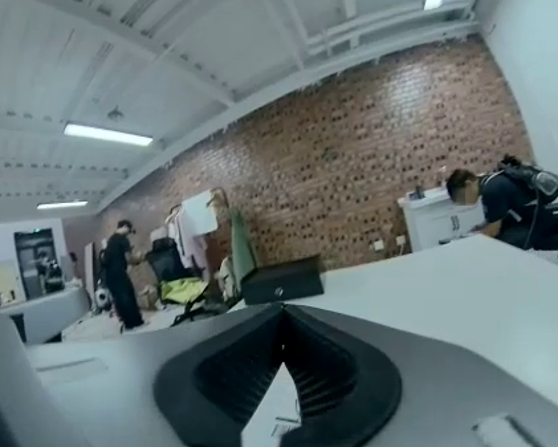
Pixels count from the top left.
**Question:** What is the direct line distance between the spot at column 355, row 31 and the spot at column 196, row 40?
A) 3.2 meters
B) 6.4 meters
C) 12.5 meters
D) 1.6 meters
**Answer:** D) 1.6 meters

**Question:** depth check: the spot at column 184, row 185 vs the spot at column 362, row 191, which is farther
A) the spot at column 184, row 185
B) the spot at column 362, row 191
**Answer:** A) the spot at column 184, row 185

**Question:** From where this photo was taken, how far away is the spot at column 196, row 40?
A) 0.8 meters
B) 1.5 meters
C) 0.2 meters
D) 0.5 meters
**Answer:** B) 1.5 meters

